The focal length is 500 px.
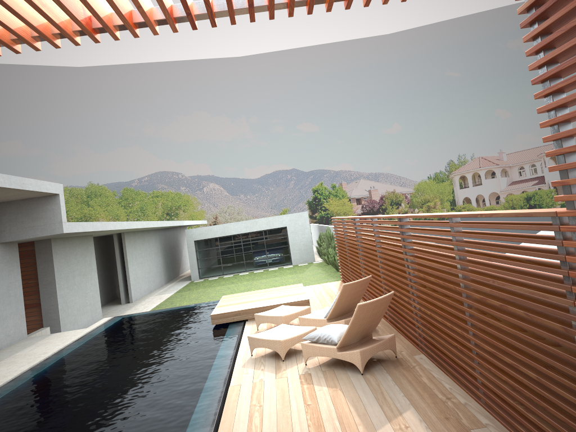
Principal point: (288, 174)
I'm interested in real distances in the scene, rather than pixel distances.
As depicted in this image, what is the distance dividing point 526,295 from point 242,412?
3186 mm

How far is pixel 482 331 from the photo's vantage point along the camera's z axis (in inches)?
169

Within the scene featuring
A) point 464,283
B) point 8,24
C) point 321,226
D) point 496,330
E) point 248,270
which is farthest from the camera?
point 321,226

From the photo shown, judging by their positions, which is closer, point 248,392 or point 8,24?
point 8,24

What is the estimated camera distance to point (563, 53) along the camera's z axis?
2.61 metres

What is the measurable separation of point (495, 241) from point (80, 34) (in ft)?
95.1

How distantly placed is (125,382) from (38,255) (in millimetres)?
8618

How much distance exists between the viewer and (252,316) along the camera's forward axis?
995 centimetres

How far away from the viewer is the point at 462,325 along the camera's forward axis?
4.64 meters

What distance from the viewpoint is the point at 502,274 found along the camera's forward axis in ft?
12.0

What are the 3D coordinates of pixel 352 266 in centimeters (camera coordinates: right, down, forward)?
(144, 207, 1110)

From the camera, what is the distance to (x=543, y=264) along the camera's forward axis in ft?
10.3

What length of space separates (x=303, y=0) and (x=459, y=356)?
3.80 metres

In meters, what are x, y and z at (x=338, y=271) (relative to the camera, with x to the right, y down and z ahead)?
(2.13, 4.10, 20.98)

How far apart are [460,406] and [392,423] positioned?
0.67 meters

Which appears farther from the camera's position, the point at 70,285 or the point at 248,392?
the point at 70,285

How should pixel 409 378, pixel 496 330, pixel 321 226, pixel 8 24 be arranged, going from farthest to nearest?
pixel 321 226
pixel 409 378
pixel 496 330
pixel 8 24

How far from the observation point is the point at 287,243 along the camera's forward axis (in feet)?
90.0

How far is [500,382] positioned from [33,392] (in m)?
6.44

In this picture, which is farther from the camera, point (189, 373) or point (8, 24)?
point (189, 373)

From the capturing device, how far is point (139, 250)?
23.2 m

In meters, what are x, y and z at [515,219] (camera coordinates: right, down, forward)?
(19.31, 3.85, 42.19)

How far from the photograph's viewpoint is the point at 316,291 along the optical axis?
12.4 metres
